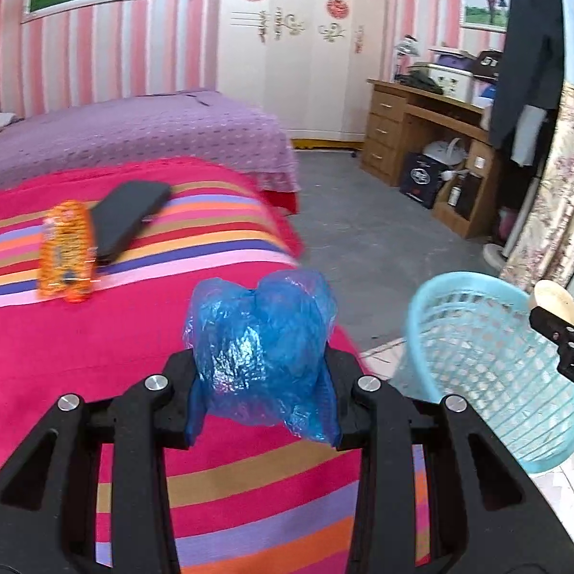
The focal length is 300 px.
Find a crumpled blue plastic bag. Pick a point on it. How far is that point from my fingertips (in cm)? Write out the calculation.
Where the fingertips would meet: pixel (260, 332), depth ≈ 13.1 cm
Crumpled blue plastic bag: pixel (261, 348), depth ≈ 8.1 cm
Ahead = object depth - fingertip depth = 8.1 - 13.1 = -5.0 cm
Right of the fingertips ≈ 0.0 cm
Down from the fingertips ≈ -0.8 cm
Total distance = √(ahead² + right² + down²) = √((-5.0)² + 0.0² + (-0.8)²) = 5.1 cm
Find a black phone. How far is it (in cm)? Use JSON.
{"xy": [129, 218], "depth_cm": 29.6}
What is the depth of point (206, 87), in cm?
249.6
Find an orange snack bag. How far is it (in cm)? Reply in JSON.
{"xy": [67, 252], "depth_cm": 24.3}
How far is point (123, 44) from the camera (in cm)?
200.8
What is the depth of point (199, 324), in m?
0.09
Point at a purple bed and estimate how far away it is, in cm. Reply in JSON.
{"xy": [117, 136], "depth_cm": 86.5}
